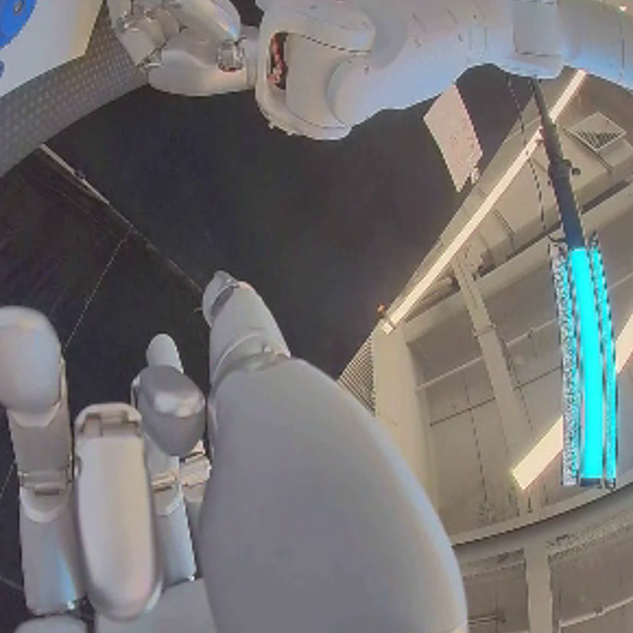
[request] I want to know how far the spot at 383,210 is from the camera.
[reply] 113.1 cm
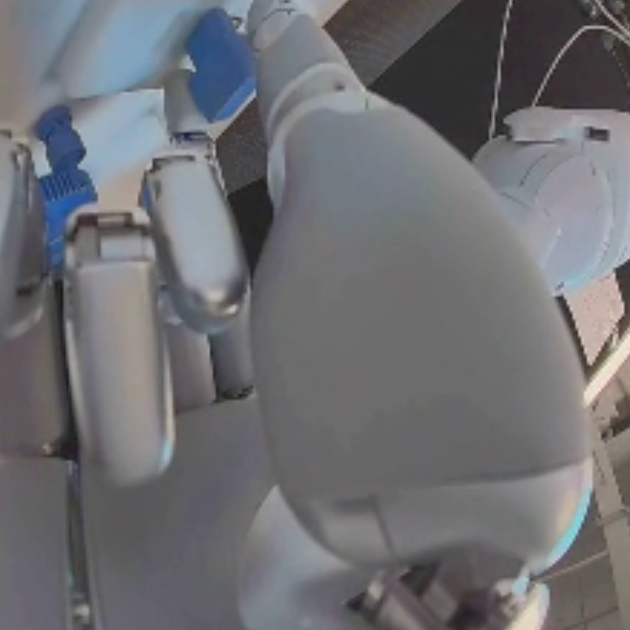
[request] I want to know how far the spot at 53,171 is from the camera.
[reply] 11.0 cm
